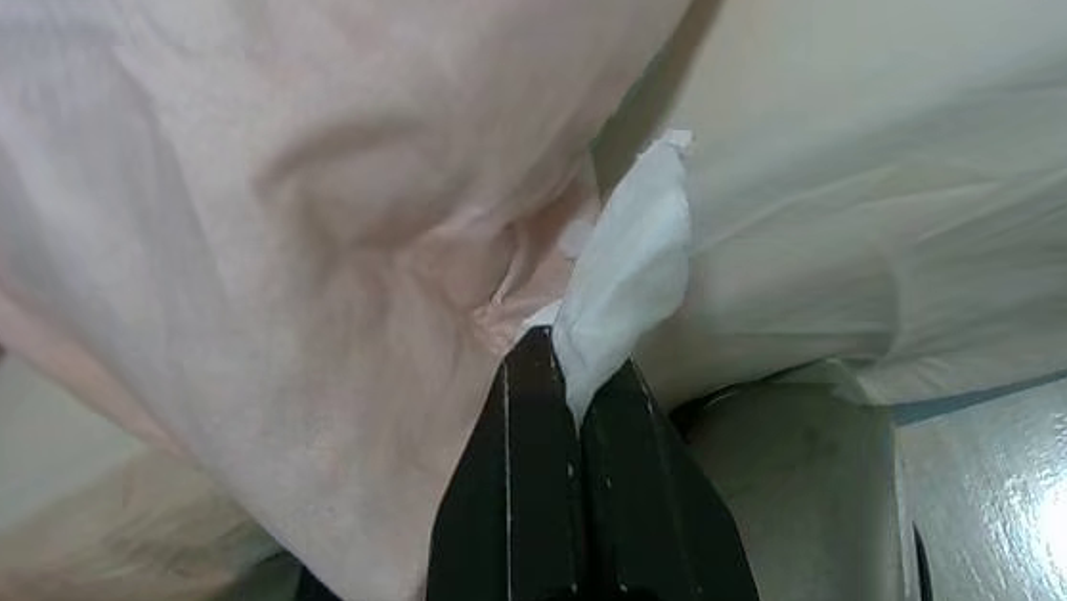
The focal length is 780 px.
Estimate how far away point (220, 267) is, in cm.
13.3
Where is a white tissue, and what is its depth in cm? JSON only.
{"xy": [631, 270], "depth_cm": 8.5}
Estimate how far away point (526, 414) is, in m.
0.078
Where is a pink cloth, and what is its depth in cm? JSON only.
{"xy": [224, 150], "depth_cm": 13.9}
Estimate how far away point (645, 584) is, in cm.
7.3
